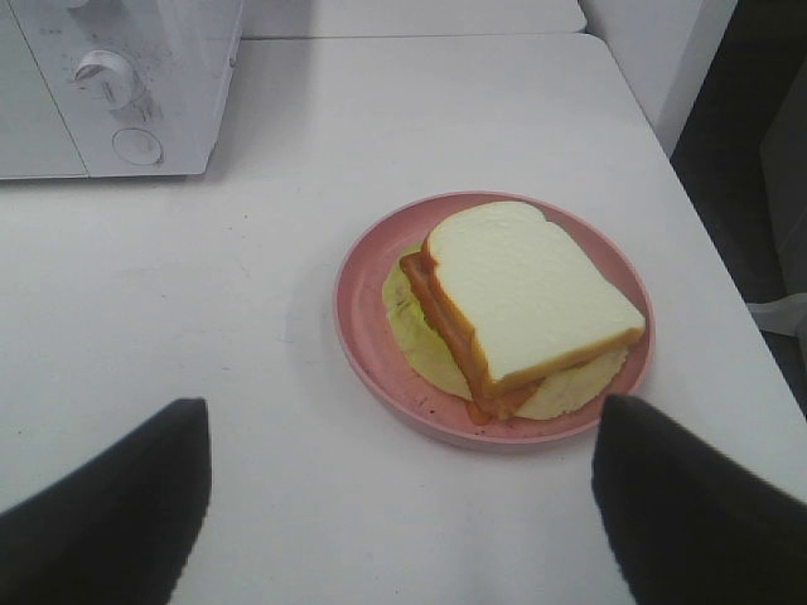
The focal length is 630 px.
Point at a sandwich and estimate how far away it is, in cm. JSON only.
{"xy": [502, 314], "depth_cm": 38.1}
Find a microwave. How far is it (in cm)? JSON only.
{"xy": [114, 85], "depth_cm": 43.2}
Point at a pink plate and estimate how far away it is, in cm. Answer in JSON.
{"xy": [435, 412], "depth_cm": 38.9}
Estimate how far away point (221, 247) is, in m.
0.486
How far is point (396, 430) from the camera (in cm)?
38.8
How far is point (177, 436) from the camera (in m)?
0.101
